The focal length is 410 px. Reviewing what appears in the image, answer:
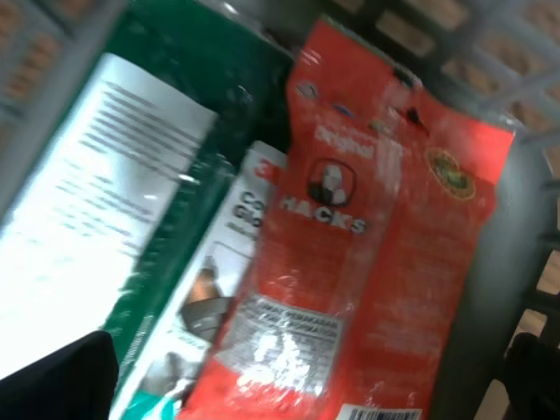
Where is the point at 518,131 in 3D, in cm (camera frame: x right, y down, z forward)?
(11.6, -3.8, 19.0)

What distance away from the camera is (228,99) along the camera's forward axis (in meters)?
0.174

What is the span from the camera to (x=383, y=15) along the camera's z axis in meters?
0.173

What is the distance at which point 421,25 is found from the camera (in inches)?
6.56

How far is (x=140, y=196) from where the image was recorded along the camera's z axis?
0.169 m

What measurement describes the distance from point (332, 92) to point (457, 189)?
70 mm

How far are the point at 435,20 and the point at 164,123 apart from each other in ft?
0.386

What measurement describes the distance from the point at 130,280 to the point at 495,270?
0.170 metres

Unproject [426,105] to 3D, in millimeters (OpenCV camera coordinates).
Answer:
(66, -47, 179)

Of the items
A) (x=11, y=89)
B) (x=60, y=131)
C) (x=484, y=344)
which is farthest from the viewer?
(x=484, y=344)

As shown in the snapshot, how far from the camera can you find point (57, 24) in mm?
148

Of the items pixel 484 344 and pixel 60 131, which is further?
pixel 484 344

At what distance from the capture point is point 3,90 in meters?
0.143

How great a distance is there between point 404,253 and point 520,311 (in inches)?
3.11

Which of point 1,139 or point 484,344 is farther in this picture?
point 484,344

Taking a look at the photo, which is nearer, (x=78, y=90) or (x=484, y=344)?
(x=78, y=90)

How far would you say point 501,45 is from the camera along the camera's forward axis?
0.154 meters

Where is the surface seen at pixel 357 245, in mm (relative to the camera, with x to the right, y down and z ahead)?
(30, 13, 153)

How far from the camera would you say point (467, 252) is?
172 millimetres

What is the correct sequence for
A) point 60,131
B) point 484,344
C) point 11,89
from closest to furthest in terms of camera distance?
1. point 11,89
2. point 60,131
3. point 484,344

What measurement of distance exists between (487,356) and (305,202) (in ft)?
0.409

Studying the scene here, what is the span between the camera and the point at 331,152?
5.95 inches
